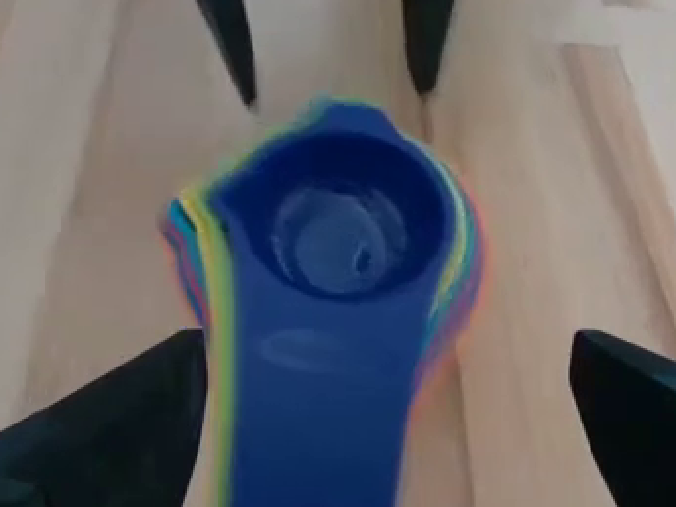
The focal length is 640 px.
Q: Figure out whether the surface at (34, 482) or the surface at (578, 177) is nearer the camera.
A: surface at (34, 482)
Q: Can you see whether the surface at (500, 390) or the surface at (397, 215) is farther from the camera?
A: surface at (500, 390)
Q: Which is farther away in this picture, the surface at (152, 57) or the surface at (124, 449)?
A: surface at (152, 57)
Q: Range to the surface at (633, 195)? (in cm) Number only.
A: 26
